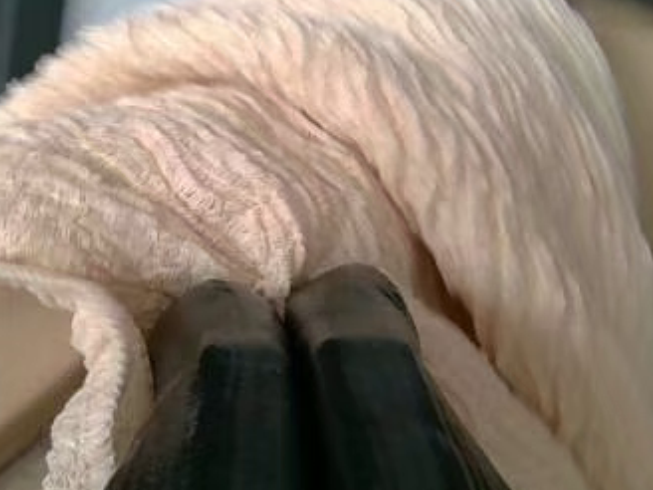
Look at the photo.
Please tell me the depth of pixel (329, 128) as seen from the camera.
around 11.7 cm
From where this photo was taken, how far away is pixel (554, 327)?
around 11.5 cm
Which of pixel (604, 86) or pixel (277, 305) is the shorter distance from the camera?
pixel (277, 305)
Where along the depth axis is pixel (462, 313), counting from the camera?
around 11.4 cm
what depth is pixel (401, 106) at
around 11.6 cm
How far away does pixel (106, 152) sit from the point where this was shot?
around 10.3 cm
